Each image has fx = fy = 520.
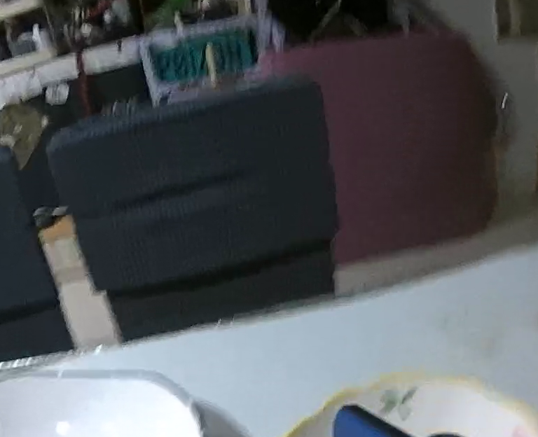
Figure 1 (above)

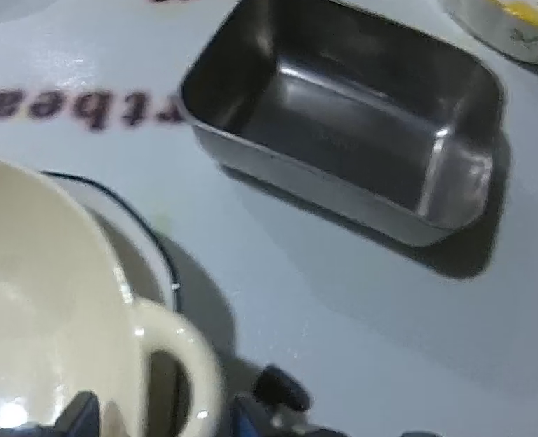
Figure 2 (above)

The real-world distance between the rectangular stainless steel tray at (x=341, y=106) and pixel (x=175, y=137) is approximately 90 millimetres.
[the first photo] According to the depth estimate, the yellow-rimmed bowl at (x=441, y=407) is 278 millimetres from the camera.
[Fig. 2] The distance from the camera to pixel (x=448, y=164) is 258 millimetres.
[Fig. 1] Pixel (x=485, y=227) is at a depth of 2021 millimetres.
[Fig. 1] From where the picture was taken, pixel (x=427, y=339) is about 377 millimetres away.
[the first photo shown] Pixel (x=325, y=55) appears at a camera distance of 1596 millimetres.
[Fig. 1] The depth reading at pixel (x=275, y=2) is 1649 millimetres.
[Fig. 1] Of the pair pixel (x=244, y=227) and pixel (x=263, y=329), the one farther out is pixel (x=244, y=227).
